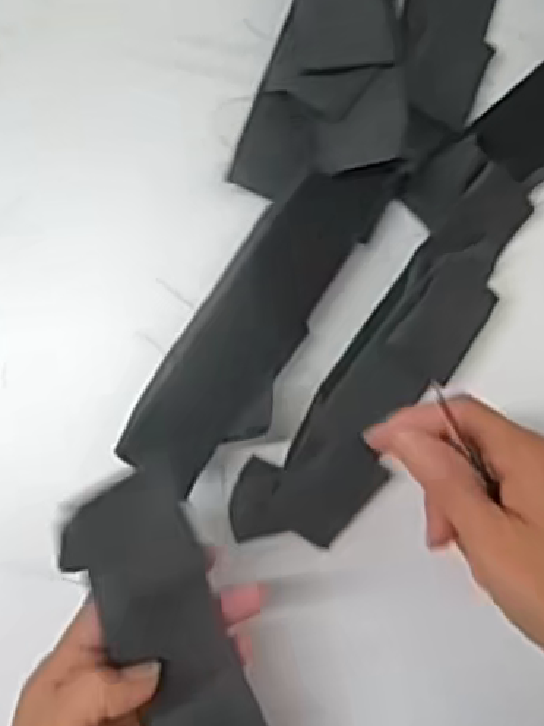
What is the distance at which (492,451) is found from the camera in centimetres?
34.1

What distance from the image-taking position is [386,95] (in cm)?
43.9

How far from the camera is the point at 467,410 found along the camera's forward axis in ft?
1.153

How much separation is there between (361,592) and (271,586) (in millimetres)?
46

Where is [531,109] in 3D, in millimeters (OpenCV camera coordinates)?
(132, -129, 464)

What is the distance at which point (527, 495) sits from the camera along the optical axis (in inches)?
12.98

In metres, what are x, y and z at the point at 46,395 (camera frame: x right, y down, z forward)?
(-0.115, 0.016, 0.478)

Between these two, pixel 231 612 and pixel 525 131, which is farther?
pixel 525 131

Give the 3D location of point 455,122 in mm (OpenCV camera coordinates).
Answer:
(93, -122, 463)

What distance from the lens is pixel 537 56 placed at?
1.539ft

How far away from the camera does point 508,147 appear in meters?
0.458

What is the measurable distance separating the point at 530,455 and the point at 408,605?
0.172 metres

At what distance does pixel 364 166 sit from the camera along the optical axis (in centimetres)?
43.8

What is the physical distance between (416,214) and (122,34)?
182 mm

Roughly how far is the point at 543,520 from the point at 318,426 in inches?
5.57

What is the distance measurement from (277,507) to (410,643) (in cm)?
10.5

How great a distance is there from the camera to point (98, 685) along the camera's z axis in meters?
0.359

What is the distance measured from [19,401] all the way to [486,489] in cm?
25.0

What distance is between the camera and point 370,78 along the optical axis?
1.447 ft
